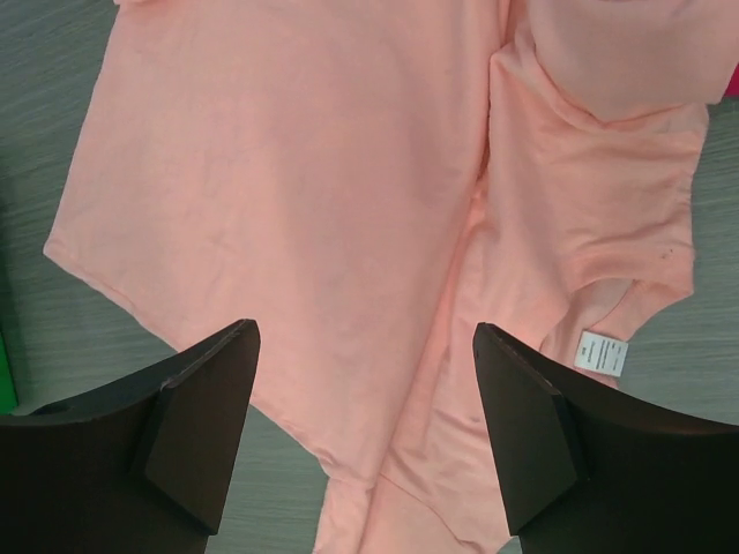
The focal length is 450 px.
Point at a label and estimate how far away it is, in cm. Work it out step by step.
Position in the image: (603, 353)
Opposite edges: (578, 348), (624, 360)
Apparent size = √((624 - 578)² + (360 - 348)²) = 48 px
True size ≈ 3.3 cm
Distance from the camera = focal length · true size / apparent size = 450 · 3.3 / 48 = 30.9 cm
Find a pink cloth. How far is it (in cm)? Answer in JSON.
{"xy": [300, 173], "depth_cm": 38.2}
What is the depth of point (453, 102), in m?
0.33
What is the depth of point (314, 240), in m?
0.39
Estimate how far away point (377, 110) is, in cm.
35.3
